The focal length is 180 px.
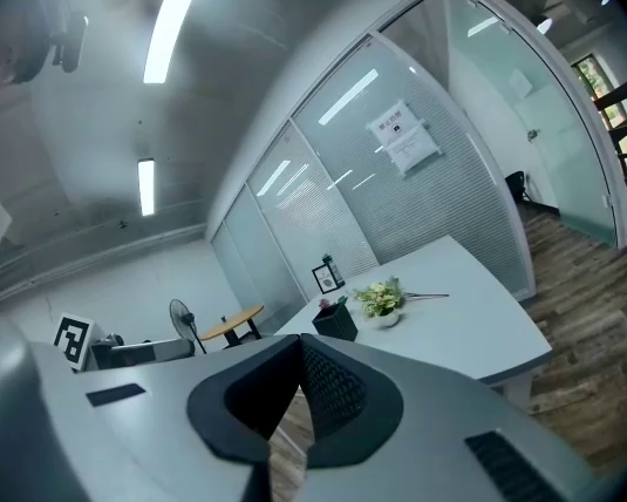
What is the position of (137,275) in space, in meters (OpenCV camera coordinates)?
(-3.711, 0.533, 2.750)

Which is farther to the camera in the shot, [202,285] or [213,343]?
[202,285]

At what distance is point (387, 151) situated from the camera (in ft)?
3.906

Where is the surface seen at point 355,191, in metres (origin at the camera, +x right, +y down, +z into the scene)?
(0.363, -0.503, 1.455)

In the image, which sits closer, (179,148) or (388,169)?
(388,169)

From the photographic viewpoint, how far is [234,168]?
2.359 meters

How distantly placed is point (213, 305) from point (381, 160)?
4036 millimetres

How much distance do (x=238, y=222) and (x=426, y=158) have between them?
2.647m

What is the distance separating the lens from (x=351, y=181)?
4.749 feet

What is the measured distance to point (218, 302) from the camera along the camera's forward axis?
3.591 metres

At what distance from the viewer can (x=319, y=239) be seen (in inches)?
72.67

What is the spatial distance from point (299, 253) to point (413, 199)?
1332 mm

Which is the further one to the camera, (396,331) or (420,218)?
(420,218)

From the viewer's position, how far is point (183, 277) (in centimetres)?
333.5

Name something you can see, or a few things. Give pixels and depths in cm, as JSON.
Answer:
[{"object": "pen holder", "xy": [334, 319], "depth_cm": 50.1}]

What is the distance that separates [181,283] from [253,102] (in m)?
3.698

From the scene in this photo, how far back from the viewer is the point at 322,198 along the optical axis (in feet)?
5.470

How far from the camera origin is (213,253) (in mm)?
3903
